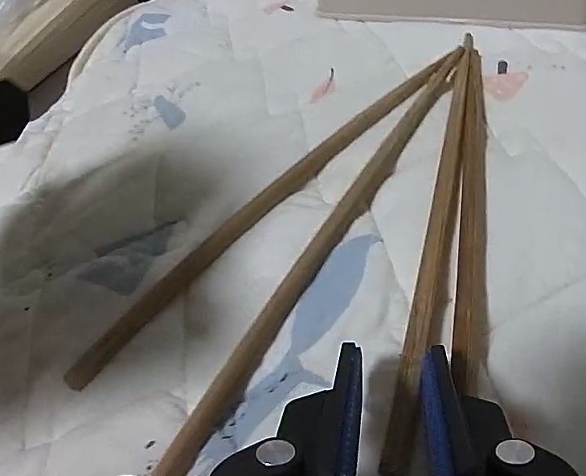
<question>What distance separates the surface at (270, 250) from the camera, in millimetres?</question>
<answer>183</answer>
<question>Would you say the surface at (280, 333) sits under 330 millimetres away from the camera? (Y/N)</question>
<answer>Y</answer>
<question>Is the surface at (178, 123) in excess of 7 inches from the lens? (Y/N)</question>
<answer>Y</answer>
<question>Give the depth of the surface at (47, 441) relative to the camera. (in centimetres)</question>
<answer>15.3</answer>
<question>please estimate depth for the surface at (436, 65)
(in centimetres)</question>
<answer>23.7</answer>
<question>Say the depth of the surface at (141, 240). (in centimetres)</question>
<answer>21.0</answer>
